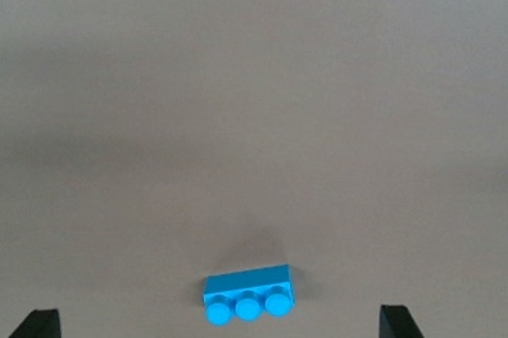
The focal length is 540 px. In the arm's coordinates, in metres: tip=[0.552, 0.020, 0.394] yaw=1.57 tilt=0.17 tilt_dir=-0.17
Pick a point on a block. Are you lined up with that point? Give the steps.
Block: pixel (244, 294)
Spot straight below the gripper: (257, 73)
Offset right in the image ≈ -0.018 m
Offset up in the image ≈ -0.237 m
Image right, in the arm's axes = (cos(yaw), sin(yaw)) = (cos(1.57), sin(1.57)) = (0.001, 1.000)
Image up, in the arm's axes = (-sin(yaw), cos(yaw)) = (-1.000, 0.001)
Move = offset right * image right + offset up * image up = -0.018 * (0.001, 1.000) + (-0.237) * (-1.000, 0.001) = (0.237, -0.018) m
New position = tip + move = (0.552, 0.020) + (0.237, -0.018) = (0.789, 0.002) m
Distance to move = sqrt(0.237^2 + (-0.018)^2) = 0.238 m
Lined up (within 0.02 m)? 0.238 >= 0.02, so no
